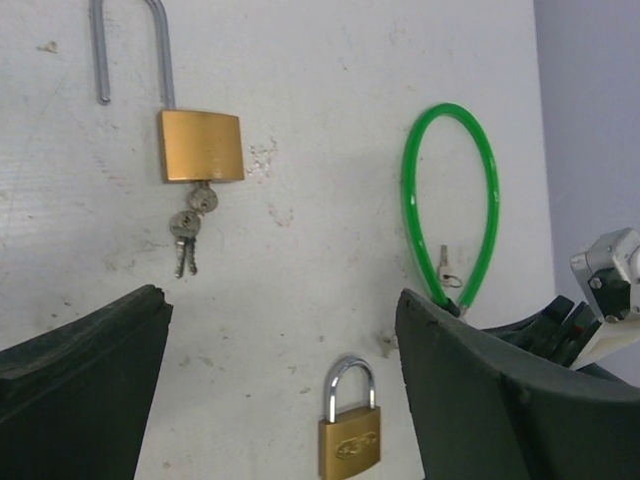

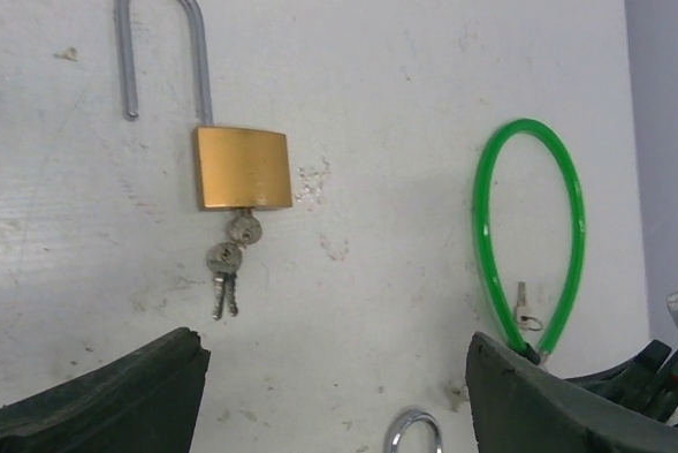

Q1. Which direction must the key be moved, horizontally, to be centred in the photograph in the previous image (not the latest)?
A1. right

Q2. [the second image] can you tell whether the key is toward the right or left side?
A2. left

